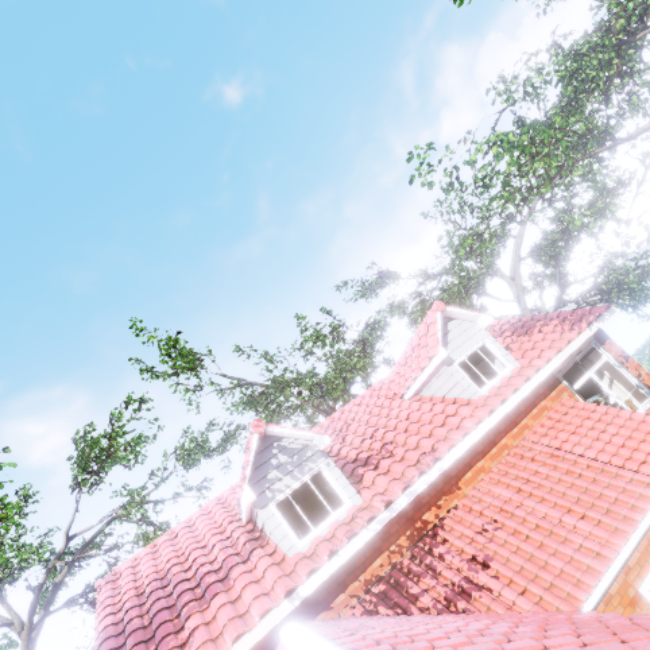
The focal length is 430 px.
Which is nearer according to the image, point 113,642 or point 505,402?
point 113,642

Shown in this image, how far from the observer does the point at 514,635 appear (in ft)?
12.7

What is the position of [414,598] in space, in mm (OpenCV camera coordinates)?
(1723, 5227, 7694)

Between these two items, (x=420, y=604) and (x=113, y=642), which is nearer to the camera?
(x=420, y=604)

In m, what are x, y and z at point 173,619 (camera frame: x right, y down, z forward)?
(-3.04, 5.97, 8.33)

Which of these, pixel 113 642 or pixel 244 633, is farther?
pixel 113 642

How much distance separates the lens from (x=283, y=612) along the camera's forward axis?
7256mm

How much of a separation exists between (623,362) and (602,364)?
0.96 m

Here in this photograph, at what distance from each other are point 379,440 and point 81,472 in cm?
1213

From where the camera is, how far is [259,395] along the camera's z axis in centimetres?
2599

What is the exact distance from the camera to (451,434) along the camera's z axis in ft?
32.4

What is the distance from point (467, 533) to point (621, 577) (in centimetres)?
273

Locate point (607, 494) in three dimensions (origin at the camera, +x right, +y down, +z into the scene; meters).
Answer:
(5.66, 3.40, 8.07)

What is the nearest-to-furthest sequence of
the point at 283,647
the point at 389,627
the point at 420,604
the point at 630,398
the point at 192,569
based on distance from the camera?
the point at 389,627, the point at 283,647, the point at 420,604, the point at 192,569, the point at 630,398

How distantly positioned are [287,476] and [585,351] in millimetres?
9565

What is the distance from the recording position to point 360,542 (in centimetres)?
808

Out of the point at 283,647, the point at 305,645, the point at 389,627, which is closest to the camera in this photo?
the point at 305,645

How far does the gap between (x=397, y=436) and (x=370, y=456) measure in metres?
0.94

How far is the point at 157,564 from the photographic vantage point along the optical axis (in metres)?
10.9

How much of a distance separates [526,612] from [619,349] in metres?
9.27

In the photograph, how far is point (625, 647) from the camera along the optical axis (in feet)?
9.52

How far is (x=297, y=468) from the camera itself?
929cm

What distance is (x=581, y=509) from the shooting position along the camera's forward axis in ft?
26.2
